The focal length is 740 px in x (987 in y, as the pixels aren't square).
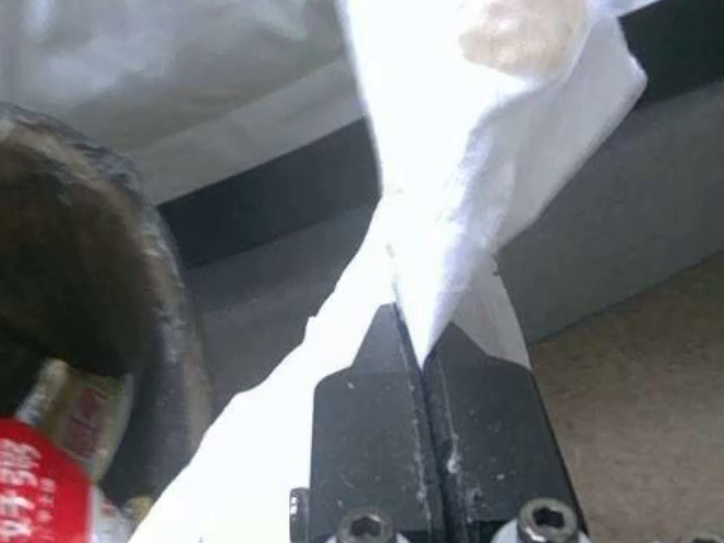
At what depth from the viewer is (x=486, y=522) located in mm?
96

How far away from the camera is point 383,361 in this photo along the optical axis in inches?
4.94

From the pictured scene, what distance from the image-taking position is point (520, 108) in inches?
5.28

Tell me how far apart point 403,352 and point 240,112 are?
0.345 meters

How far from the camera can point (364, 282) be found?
148 millimetres

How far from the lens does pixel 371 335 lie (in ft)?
0.432

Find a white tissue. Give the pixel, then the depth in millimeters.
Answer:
(479, 82), 134 millimeters

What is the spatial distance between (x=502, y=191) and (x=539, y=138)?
12 millimetres

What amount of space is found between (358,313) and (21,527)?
217 mm

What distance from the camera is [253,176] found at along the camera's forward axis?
49.6cm

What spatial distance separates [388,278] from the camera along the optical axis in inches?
5.64

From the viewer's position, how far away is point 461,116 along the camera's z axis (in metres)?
0.132

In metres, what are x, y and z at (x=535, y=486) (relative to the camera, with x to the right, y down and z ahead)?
(0.024, 0.022, 0.101)

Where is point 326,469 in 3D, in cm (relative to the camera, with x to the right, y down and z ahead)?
(-0.5, 2.1, 10.5)
